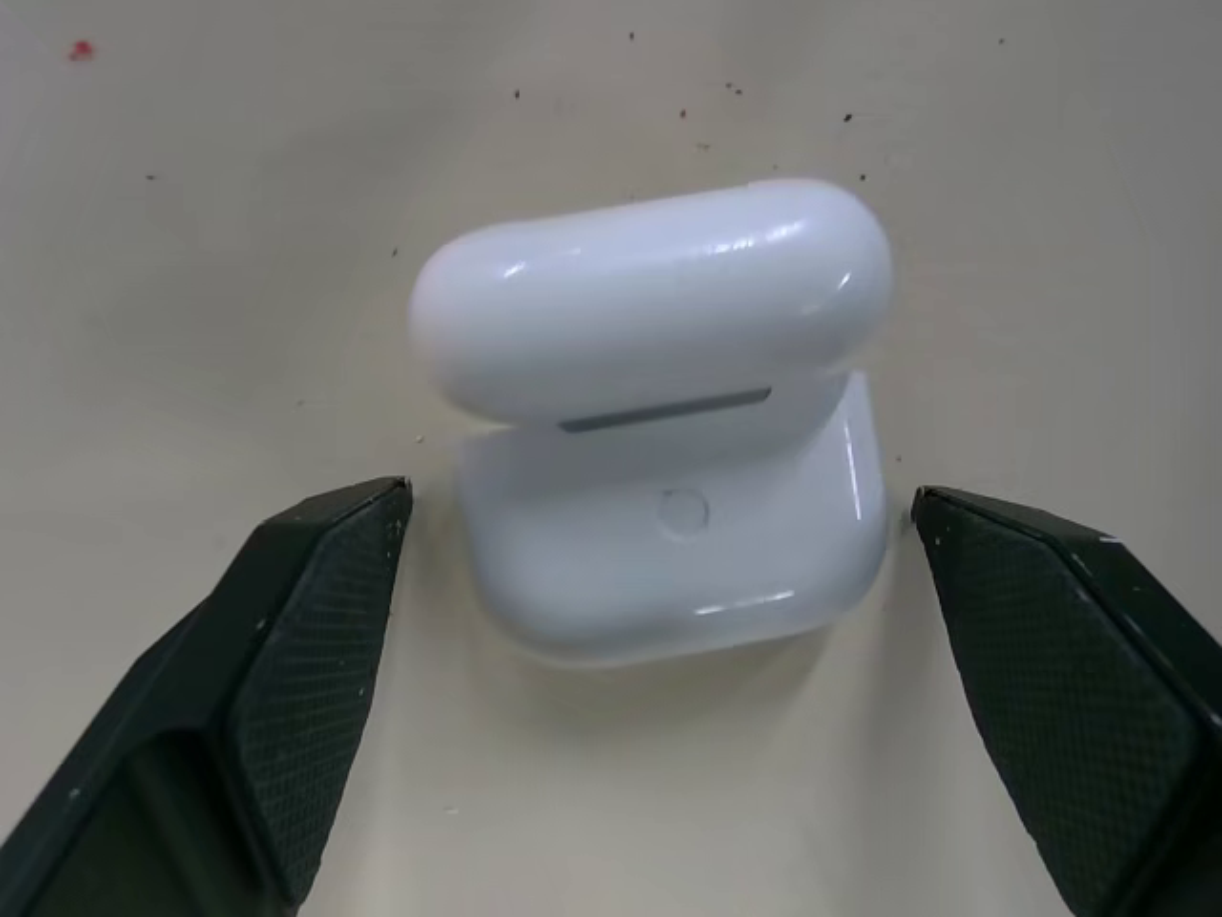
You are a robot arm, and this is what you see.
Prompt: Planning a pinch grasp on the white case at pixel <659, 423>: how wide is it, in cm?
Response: About 5.1 cm across.

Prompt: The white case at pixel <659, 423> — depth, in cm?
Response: It's 8.5 cm away.

